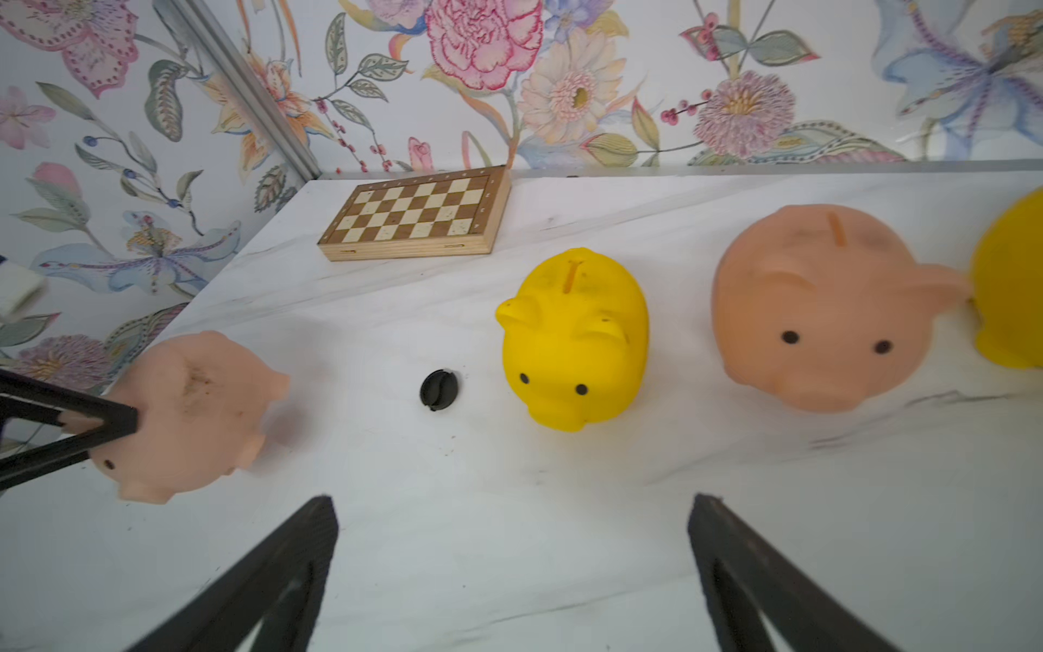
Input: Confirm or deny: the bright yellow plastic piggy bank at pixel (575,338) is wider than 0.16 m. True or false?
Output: false
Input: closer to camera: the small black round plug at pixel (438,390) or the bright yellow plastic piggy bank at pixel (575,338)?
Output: bright yellow plastic piggy bank
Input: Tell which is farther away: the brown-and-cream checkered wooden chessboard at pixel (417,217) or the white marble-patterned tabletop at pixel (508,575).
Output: brown-and-cream checkered wooden chessboard
